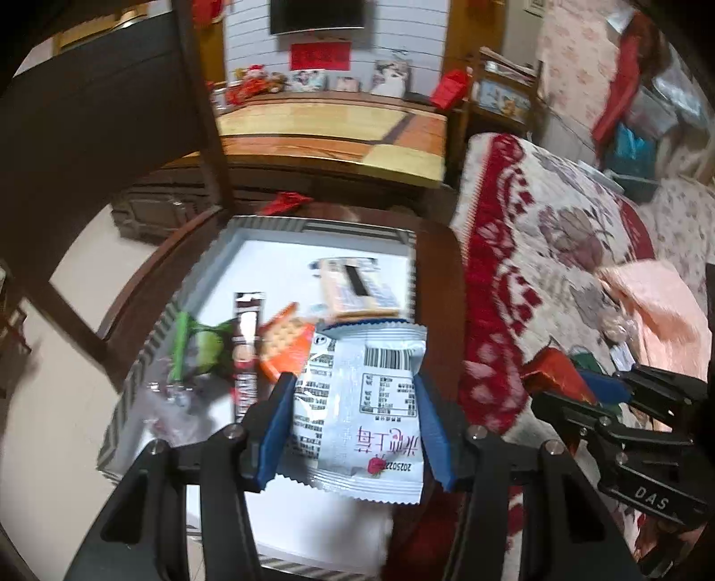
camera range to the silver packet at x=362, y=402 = 105mm
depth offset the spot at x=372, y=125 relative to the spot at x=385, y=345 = 579mm
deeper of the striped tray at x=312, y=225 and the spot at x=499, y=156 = the spot at x=499, y=156
